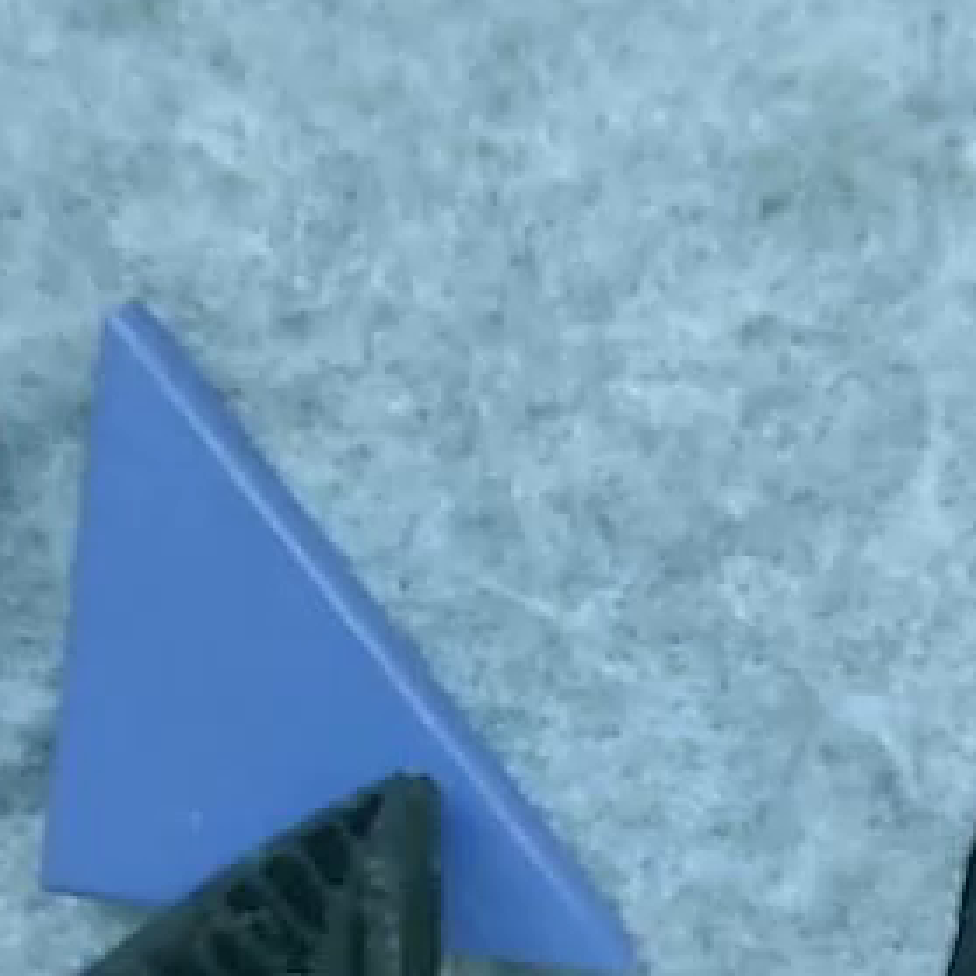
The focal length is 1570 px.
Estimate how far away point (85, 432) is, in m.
0.129
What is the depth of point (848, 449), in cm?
12.8
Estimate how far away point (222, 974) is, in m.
0.099
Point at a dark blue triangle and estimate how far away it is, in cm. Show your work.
Location: (222, 652)
Edges: (54, 890), (394, 627)
Apparent span = √((394 - 54)² + (890 - 627)²) = 430 px
True span ≈ 3.6 cm
Distance = focal length · true span / apparent span = 1570 · 3.6 / 430 = 13.1 cm
